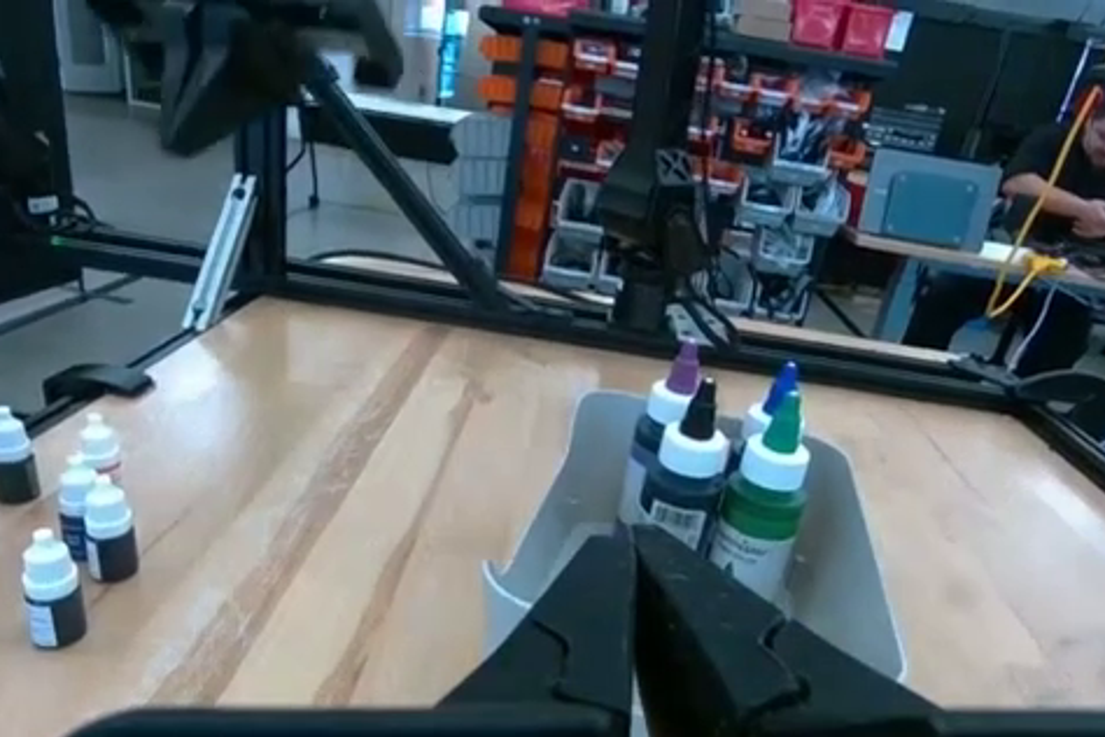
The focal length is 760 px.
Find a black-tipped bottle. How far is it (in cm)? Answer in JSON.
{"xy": [684, 481], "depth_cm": 32.5}
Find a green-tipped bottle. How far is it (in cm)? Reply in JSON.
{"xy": [763, 509], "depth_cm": 32.0}
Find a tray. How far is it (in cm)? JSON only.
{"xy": [840, 602], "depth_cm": 32.5}
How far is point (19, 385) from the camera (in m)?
2.184
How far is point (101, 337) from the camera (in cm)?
257.5
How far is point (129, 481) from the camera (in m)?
0.405
